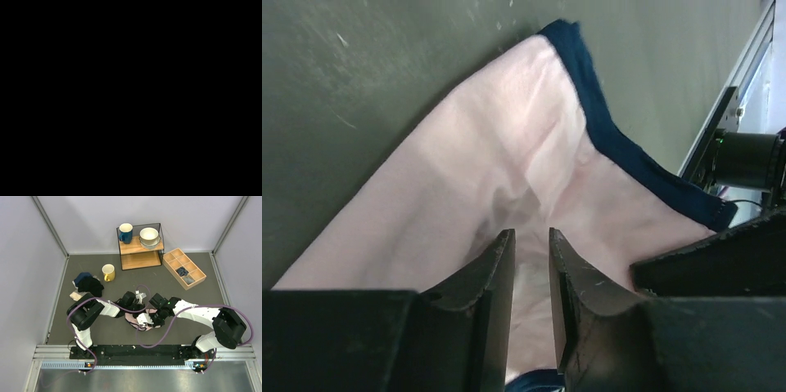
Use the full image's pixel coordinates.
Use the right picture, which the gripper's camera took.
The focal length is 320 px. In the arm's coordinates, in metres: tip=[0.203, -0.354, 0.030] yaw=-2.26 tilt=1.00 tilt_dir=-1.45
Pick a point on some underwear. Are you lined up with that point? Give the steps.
Underwear: at (509, 147)
Spot straight below the gripper: (520, 234)
Gap right in the image ≈ -0.009 m
Gap up in the image ≈ 0.042 m
Image right, in the arm's axes = (cos(yaw), sin(yaw)) = (cos(-2.26), sin(-2.26)) = (-0.636, -0.772)
Image up, in the arm's axes = (-sin(yaw), cos(yaw)) = (0.772, -0.636)
Move = gap right · image right + gap up · image up = -0.009 · (-0.636, -0.772) + 0.042 · (0.772, -0.636) = (0.038, -0.020) m
Goal = tip + move = (0.203, -0.354) + (0.038, -0.020) = (0.241, -0.374) m
Distance to move = √(0.038² + (-0.020)²) = 0.043 m
Lined up (within 0.02 m)? 0.043 ≥ 0.02, so no
